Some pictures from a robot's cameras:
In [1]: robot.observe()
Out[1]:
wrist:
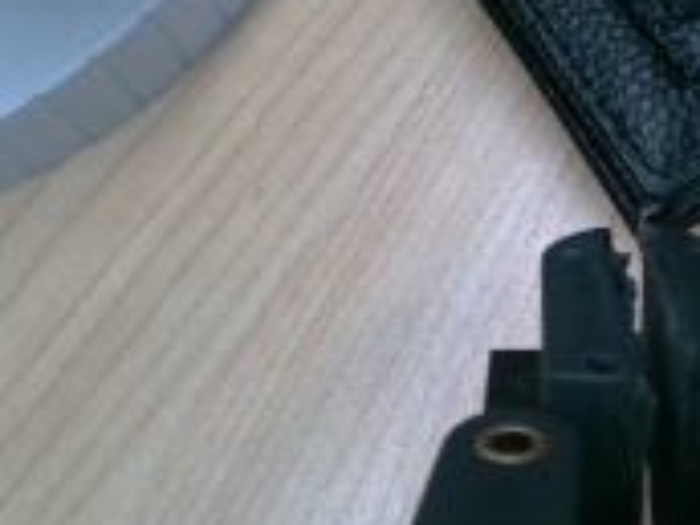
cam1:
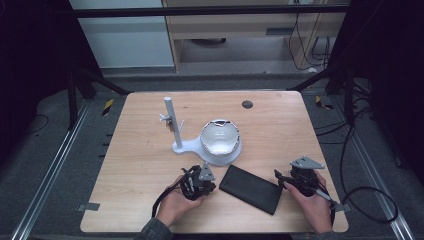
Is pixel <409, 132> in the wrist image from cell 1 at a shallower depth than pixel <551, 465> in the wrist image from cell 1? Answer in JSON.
{"estimate": false}
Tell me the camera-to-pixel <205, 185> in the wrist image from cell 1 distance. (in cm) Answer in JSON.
{"estimate_cm": 14.9}
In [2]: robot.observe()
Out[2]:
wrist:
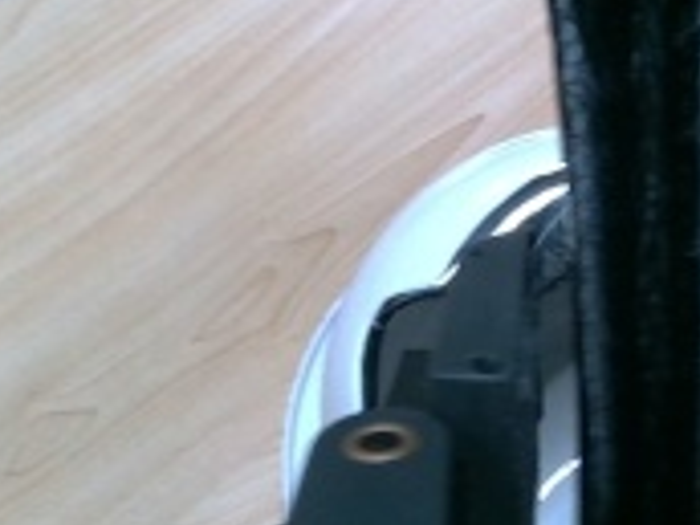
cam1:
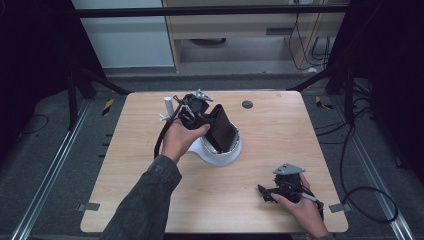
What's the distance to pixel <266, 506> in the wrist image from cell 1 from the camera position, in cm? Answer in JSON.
{"estimate_cm": 13.0}
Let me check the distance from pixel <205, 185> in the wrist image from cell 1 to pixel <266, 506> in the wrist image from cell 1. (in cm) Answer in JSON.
{"estimate_cm": 5.2}
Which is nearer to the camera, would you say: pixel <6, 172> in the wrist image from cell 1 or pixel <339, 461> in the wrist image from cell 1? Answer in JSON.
{"estimate": "pixel <339, 461> in the wrist image from cell 1"}
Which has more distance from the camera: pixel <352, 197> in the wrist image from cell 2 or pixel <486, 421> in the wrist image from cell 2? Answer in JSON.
{"estimate": "pixel <352, 197> in the wrist image from cell 2"}
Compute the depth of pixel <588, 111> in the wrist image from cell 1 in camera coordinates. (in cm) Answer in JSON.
{"estimate_cm": 12.4}
